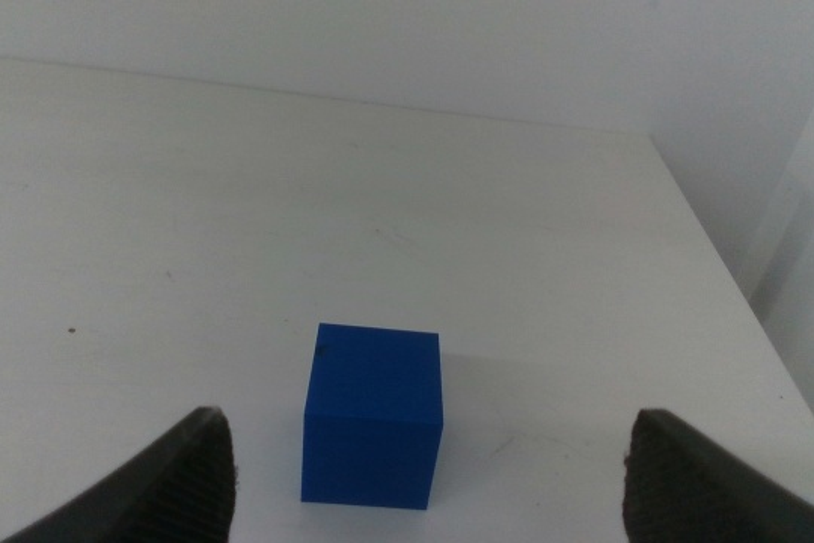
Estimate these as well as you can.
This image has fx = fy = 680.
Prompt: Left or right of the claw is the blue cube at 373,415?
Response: left

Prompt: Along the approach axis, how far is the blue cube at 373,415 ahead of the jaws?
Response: 10.6 cm

